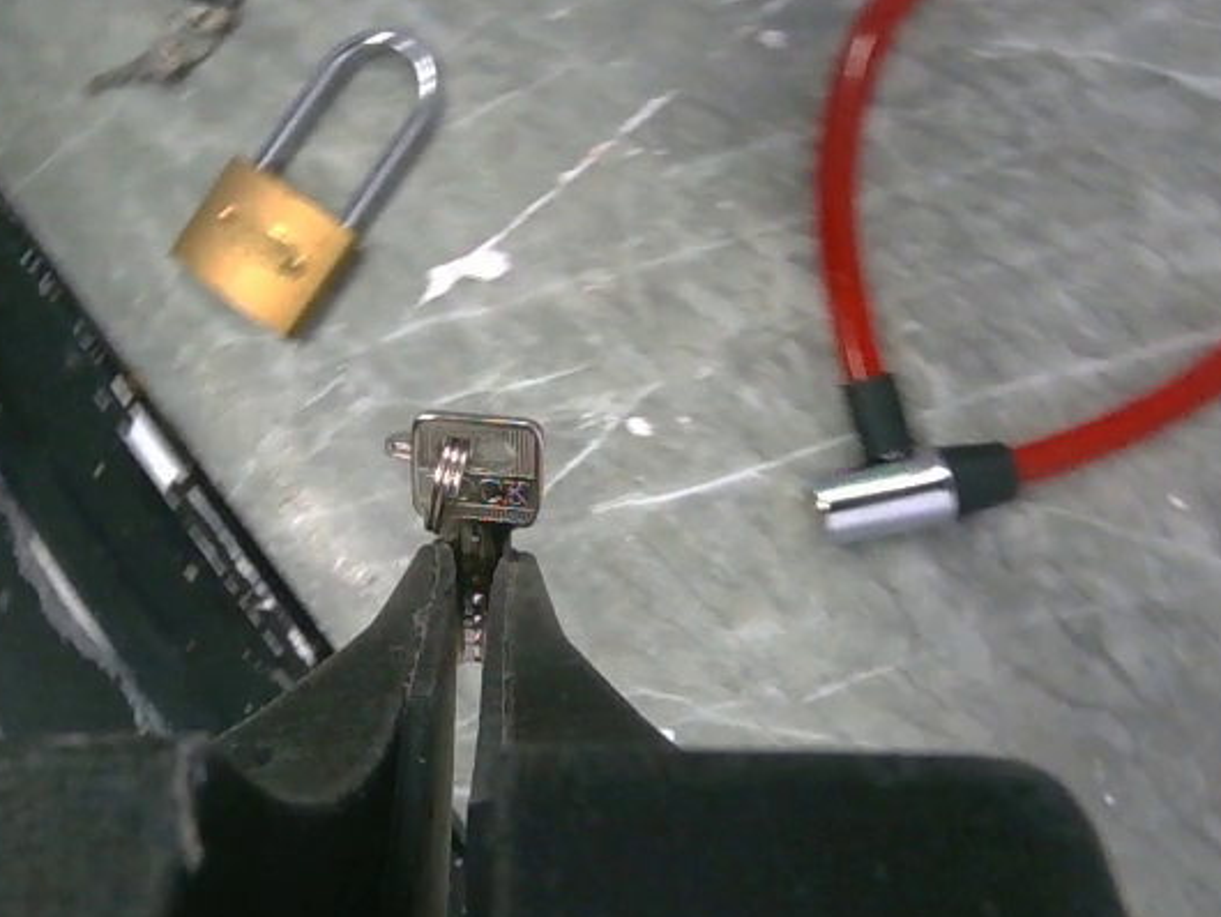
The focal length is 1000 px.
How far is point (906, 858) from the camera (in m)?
0.03
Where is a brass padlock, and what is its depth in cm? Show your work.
Position in the image: (266, 247)
Edges: (227, 300), (411, 37)
Apparent size = √((411 - 227)² + (300 - 37)²) = 321 px
Real size ≈ 11.7 cm
Depth = focal length × real size / apparent size = 1000 × 11.7 / 321 = 36.4 cm
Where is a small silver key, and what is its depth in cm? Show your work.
Position in the image: (468, 450)
Edges: (411, 472), (542, 472)
Apparent size = 542 - 411 = 131 px
Real size ≈ 1.9 cm
Depth = focal length × real size / apparent size = 1000 × 1.9 / 131 = 14.5 cm
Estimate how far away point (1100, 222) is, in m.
0.32
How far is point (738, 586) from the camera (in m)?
0.34
